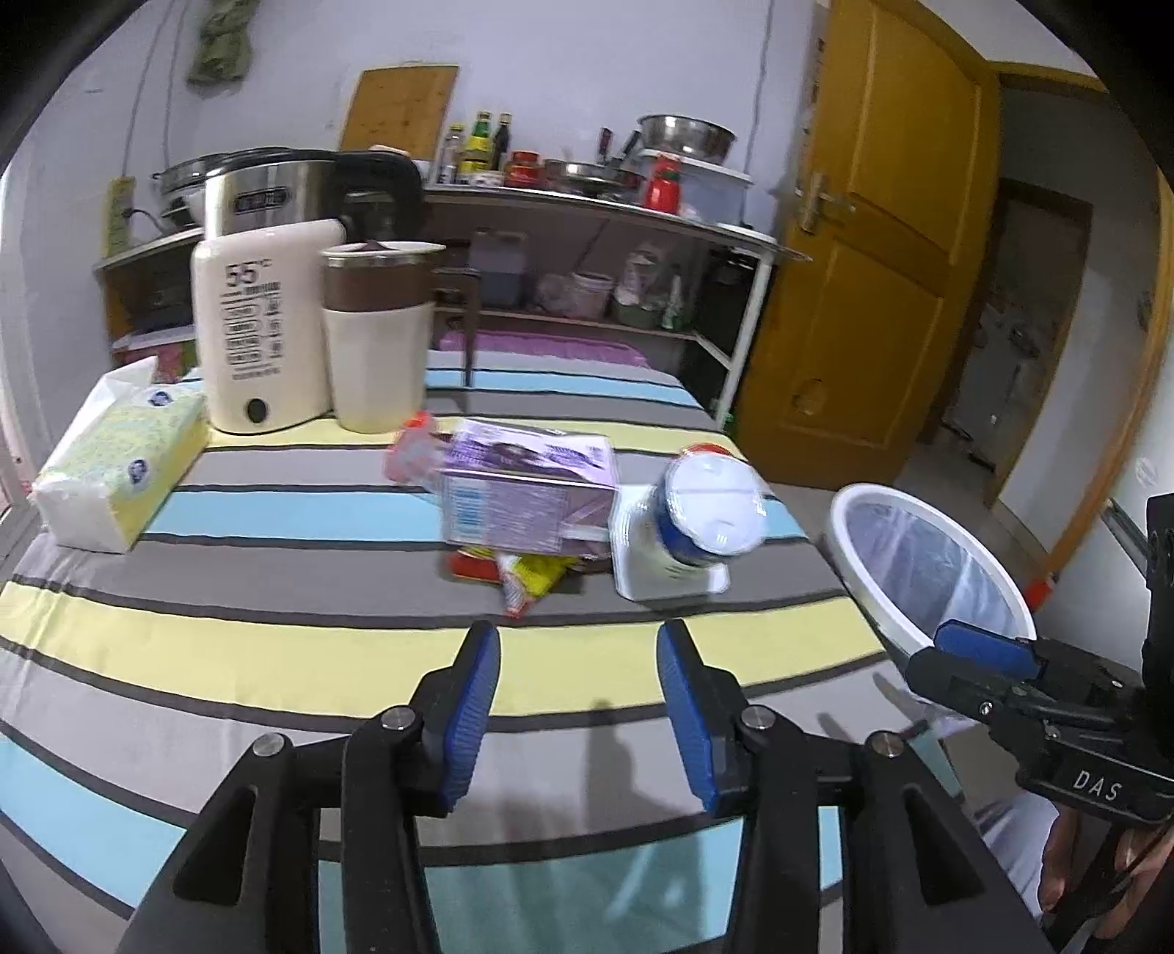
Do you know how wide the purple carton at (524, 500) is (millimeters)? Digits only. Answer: 68
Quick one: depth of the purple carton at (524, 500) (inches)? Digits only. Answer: 6.9
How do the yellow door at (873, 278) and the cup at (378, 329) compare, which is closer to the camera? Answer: cup
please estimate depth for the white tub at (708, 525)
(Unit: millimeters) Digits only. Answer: 178
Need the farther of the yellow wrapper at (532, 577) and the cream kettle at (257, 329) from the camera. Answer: cream kettle
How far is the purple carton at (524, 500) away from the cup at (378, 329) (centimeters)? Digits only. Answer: 18.3
